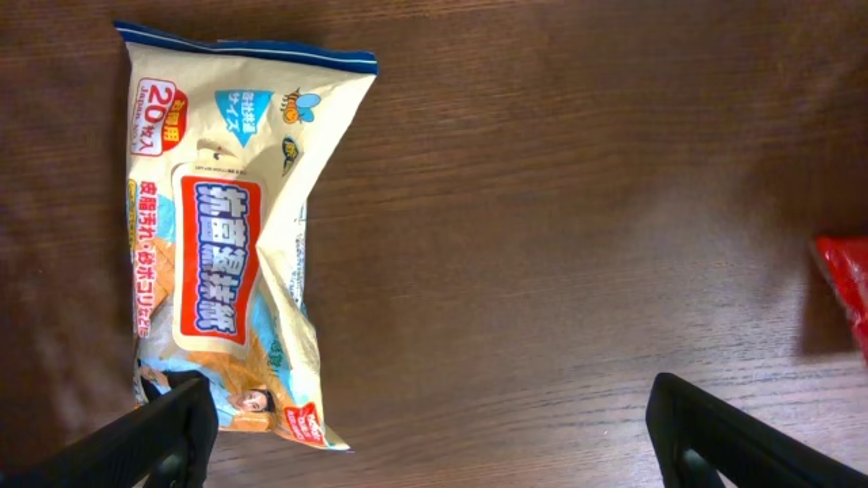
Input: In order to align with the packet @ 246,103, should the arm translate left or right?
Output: left
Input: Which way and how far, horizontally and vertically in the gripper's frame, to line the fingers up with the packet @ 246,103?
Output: left: 8.9 cm / up: 4.1 cm
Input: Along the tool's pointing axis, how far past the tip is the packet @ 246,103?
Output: 14.5 cm
